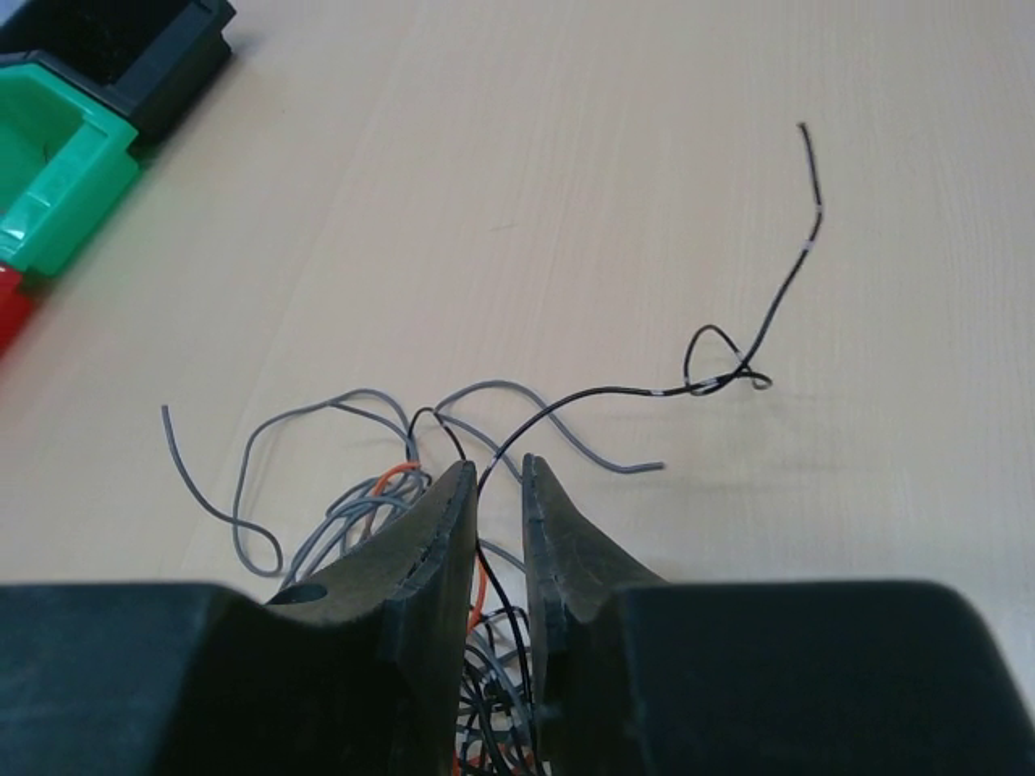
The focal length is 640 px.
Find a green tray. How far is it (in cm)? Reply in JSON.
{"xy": [67, 162], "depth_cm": 40.7}
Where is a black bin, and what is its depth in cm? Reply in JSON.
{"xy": [164, 39], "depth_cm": 43.8}
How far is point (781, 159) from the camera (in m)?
0.239
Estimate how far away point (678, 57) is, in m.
0.289
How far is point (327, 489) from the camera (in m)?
0.248
